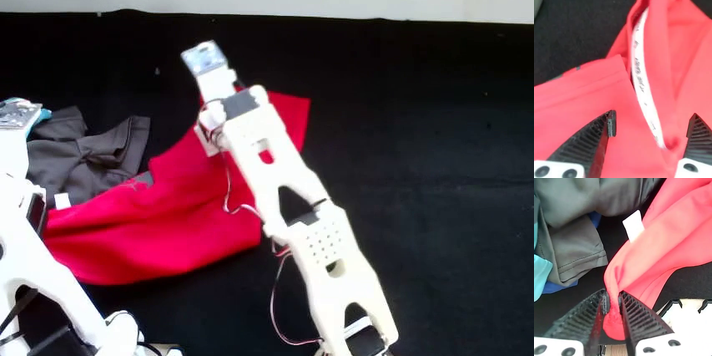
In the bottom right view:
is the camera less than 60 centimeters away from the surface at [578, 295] Yep.
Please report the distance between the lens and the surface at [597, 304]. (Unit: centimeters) 11.1
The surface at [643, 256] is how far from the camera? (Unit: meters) 0.145
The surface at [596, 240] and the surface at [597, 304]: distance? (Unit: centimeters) 10.2
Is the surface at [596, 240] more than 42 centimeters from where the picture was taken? Nope.
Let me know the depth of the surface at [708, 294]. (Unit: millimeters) 262
